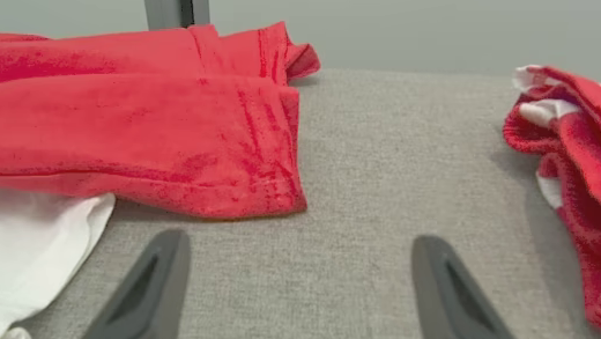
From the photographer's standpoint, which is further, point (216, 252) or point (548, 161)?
point (548, 161)

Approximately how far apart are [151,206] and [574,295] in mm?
163

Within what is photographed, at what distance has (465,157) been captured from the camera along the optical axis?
0.892ft

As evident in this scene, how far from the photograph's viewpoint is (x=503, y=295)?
19.6 centimetres

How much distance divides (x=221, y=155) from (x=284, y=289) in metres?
0.065

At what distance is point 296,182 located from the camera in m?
0.224

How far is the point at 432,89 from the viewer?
346mm

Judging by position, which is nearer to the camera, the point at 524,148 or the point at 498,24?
the point at 524,148

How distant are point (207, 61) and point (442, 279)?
0.807 ft

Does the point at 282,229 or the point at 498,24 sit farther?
the point at 498,24

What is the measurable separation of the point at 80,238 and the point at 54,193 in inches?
0.92

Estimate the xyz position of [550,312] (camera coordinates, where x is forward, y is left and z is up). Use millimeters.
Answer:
(190, -86, -49)

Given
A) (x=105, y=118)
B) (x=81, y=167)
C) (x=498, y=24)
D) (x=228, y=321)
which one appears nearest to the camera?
(x=228, y=321)

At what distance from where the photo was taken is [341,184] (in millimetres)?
248

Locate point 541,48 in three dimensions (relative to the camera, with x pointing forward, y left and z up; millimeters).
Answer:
(646, -271, 136)

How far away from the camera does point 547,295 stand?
7.75 inches

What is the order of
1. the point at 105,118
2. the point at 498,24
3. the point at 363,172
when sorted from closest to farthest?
the point at 105,118, the point at 363,172, the point at 498,24

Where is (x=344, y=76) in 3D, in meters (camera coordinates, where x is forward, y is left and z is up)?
(0.358, -0.028, 0.057)

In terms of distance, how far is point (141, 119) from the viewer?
23.1 cm

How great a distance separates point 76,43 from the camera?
30.4 cm

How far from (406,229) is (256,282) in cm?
6.5

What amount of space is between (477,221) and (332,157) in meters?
0.073

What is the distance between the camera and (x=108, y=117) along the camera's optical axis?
22.9cm
